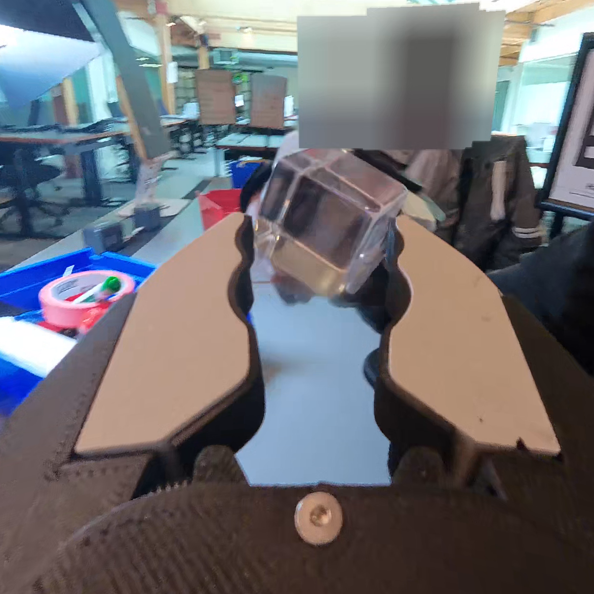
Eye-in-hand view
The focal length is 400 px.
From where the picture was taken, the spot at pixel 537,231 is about 1014 millimeters away.
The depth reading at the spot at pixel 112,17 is 1047 millimeters.
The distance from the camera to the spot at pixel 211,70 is 2285 millimeters.
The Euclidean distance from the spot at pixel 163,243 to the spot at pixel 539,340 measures 938 millimeters.
